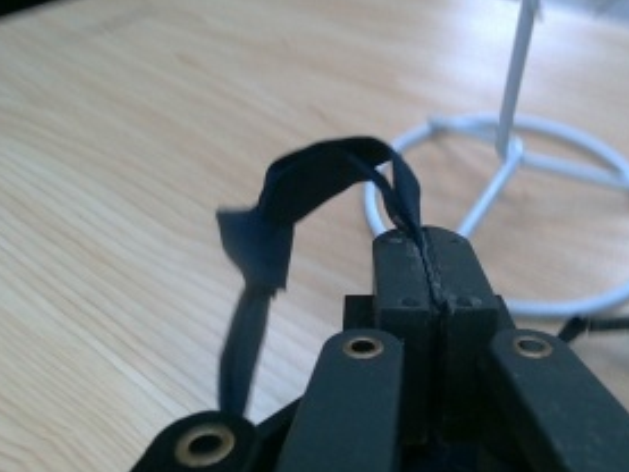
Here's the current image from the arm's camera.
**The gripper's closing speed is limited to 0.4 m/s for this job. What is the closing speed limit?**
The closing speed is limited to 0.4 m/s.

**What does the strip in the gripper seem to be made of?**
It seems to be made of dark fabric, like a ribbon.

**Need the closer of the point at 30,98 and the table at 44,200 to the camera.**
the table at 44,200

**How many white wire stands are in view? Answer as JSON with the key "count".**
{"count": 1}

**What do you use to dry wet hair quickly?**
A hair dryer

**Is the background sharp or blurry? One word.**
Blurry

